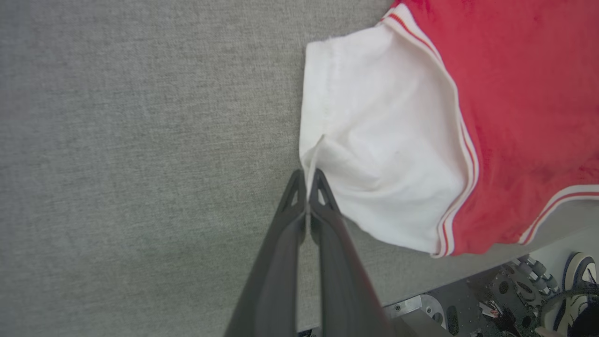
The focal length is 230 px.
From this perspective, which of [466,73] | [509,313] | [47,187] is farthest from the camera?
[509,313]

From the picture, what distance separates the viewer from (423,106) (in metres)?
0.13

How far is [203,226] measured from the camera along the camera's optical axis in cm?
12.1

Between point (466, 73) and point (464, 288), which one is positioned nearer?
point (466, 73)

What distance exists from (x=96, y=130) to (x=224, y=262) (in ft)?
0.30

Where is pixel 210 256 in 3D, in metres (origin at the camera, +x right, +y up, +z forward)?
(-0.048, -0.052, 0.123)

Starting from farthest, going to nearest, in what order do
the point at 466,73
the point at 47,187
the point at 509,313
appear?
the point at 509,313, the point at 466,73, the point at 47,187

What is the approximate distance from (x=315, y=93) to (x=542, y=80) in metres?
0.17

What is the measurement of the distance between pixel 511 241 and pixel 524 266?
1.238 ft

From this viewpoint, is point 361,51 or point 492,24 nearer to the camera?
point 361,51

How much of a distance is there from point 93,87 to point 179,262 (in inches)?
3.81

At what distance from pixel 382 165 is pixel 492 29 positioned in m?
0.12

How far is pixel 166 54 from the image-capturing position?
11.0 cm

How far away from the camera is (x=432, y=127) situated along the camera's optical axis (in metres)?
0.14

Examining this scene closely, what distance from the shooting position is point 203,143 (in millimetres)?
116

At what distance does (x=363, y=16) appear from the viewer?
12.9 cm

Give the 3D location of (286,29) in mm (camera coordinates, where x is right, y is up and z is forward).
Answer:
(-6, 70, 120)

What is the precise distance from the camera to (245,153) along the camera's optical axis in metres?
0.12

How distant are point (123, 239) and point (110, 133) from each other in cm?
5.4

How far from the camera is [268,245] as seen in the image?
0.218ft

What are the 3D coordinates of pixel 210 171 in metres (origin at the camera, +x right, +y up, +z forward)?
(-0.046, -0.005, 0.118)

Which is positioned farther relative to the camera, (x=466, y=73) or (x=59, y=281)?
(x=466, y=73)

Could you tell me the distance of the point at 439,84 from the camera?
132 mm
